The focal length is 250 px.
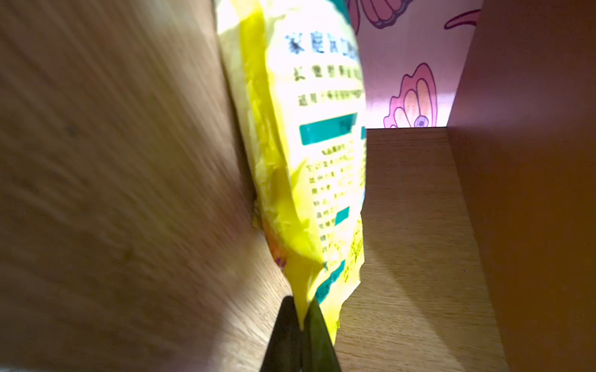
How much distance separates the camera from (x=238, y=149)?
0.09m

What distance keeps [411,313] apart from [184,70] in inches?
8.20

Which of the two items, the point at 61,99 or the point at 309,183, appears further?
the point at 309,183

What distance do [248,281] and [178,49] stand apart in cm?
8.3

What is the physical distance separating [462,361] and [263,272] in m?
0.15

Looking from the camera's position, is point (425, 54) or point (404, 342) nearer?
point (404, 342)

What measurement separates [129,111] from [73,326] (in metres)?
0.04

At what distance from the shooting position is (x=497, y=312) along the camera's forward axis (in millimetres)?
179

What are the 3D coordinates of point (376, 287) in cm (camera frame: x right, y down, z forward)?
(6.3, 7.6, 21.0)

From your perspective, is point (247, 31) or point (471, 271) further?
point (471, 271)

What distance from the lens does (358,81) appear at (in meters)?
0.10

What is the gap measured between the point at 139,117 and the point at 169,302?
0.04 metres

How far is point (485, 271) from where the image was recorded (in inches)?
7.77

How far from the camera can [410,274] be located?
8.22 inches

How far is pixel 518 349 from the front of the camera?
0.519 feet

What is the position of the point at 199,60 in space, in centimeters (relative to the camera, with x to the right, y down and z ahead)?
(-2.7, -3.2, 6.8)

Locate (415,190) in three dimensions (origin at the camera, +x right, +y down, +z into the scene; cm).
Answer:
(11.6, 0.3, 25.2)

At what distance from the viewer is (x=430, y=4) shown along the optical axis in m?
0.24

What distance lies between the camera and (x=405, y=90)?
31.3 cm

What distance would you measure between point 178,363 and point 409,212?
217 mm

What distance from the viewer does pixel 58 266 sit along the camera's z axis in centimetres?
4.4

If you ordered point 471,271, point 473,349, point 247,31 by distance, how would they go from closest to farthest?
point 247,31, point 473,349, point 471,271

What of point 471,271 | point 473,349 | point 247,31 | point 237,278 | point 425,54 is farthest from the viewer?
point 425,54
